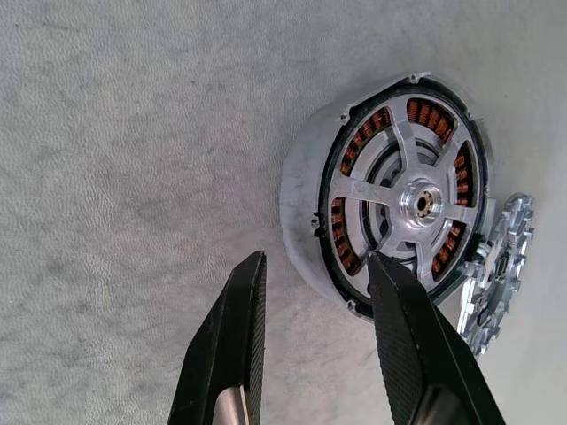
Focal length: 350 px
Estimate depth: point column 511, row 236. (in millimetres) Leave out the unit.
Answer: 194
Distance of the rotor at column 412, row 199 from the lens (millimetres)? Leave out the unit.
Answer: 125
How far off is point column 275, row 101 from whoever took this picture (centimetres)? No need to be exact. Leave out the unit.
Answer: 13
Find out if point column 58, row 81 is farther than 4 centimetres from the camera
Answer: yes
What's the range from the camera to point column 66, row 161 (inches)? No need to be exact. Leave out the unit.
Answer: 4
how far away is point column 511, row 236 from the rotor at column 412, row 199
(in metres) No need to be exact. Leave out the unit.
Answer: 0.11
